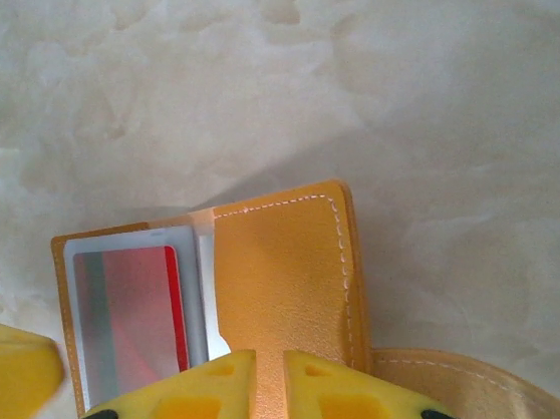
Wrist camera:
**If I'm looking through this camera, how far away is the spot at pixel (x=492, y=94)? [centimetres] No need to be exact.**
10 cm

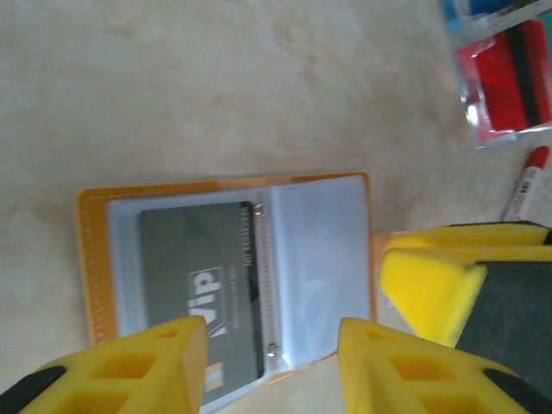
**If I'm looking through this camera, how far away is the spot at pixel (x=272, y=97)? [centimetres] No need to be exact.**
18 cm

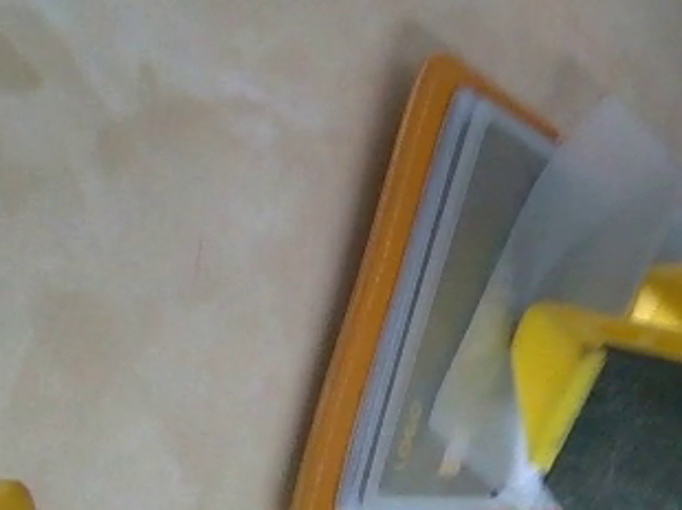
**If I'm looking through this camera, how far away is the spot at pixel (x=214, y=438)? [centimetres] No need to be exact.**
17 cm

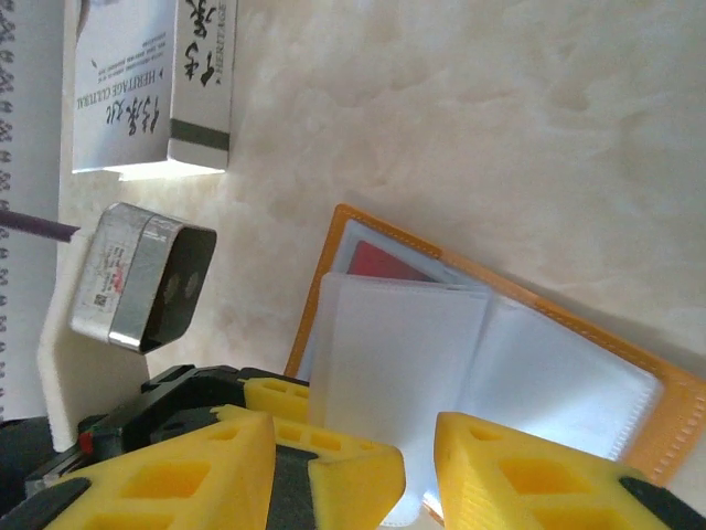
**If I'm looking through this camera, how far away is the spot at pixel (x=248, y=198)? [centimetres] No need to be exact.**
27 cm

